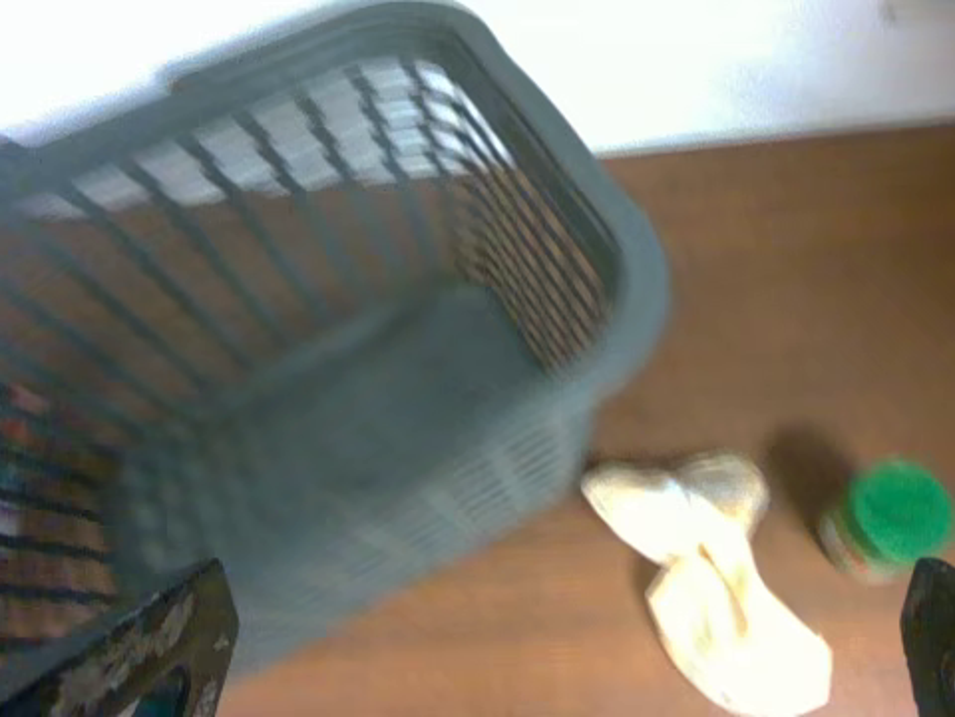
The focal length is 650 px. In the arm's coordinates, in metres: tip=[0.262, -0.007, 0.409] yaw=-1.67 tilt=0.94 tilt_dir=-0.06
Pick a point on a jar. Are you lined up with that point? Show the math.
Jar: pixel (888, 526)
Where the gripper would land if lowered straight down: (605, 688)
Offset right in the image ~ 0.188 m
Offset up in the image ~ 0.093 m
Image right, in the arm's axes = (cos(yaw), sin(yaw)) = (cos(-1.67), sin(-1.67)) = (-0.099, -0.995)
Image up, in the arm's axes = (-sin(yaw), cos(yaw)) = (0.995, -0.099)
Move = offset right * image right + offset up * image up = 0.188 * (-0.099, -0.995) + 0.093 * (0.995, -0.099) = (0.074, -0.196) m
New position = tip + move = (0.262, -0.007) + (0.074, -0.196) = (0.336, -0.203) m
Length of the move = sqrt(0.074**2 + (-0.196)**2) = 0.210 m
Lined up (within 0.02 m)? 0.210 >= 0.02, so no
